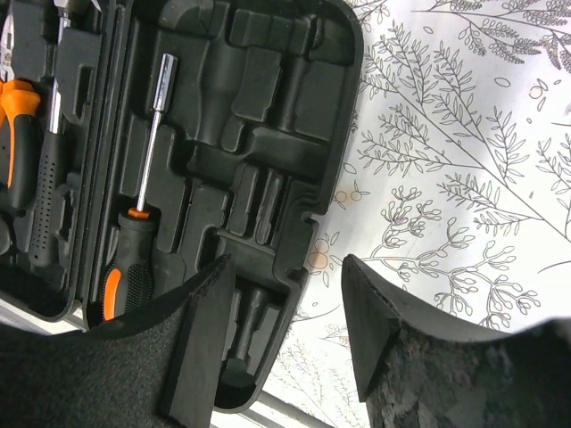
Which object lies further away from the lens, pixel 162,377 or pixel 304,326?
pixel 304,326
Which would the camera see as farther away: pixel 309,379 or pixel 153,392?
pixel 309,379
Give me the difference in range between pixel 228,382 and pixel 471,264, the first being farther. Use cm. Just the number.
4.0
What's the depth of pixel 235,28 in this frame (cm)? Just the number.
21.0
